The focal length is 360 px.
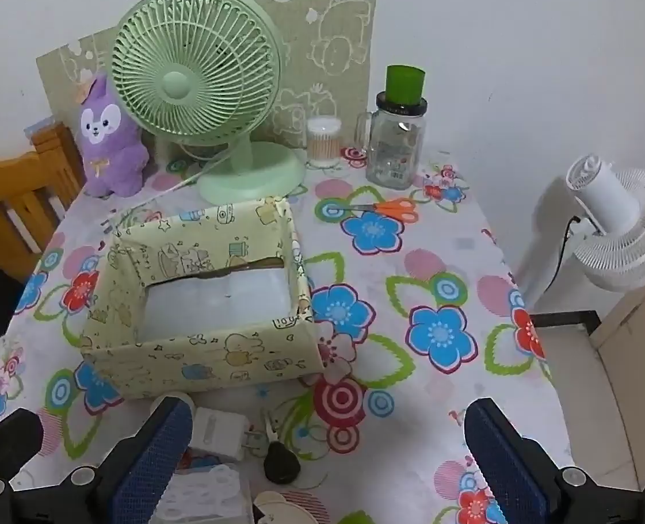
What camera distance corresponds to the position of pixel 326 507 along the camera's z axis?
0.245m

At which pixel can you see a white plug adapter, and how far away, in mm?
[218,431], 269 mm

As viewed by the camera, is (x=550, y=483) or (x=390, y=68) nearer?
(x=550, y=483)

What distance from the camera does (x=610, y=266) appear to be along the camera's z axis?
0.526m

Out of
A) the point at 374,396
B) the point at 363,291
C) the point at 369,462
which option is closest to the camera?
the point at 369,462

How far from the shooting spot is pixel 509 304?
39.0cm

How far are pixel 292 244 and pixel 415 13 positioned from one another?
44.8 cm

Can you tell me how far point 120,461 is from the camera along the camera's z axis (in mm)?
67

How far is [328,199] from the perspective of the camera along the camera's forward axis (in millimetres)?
519

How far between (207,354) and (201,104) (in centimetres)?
27.0

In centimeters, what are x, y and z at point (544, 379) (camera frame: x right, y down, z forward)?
(24.5, 12.3, 31.8)

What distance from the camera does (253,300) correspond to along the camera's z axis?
38.4cm

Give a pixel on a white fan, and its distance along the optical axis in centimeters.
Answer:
[618,221], 51.3 centimeters

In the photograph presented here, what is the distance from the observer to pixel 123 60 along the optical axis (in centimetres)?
31.1

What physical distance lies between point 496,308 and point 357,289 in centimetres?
17.1

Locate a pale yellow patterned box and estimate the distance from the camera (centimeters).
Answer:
(204, 364), 27.0 centimeters

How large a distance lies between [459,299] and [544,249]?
659mm

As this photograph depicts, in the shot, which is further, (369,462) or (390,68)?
(390,68)

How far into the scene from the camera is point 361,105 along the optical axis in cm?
58.2

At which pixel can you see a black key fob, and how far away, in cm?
(282, 463), 26.7 cm

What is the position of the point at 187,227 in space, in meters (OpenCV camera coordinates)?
(-0.140, -0.038, 0.352)
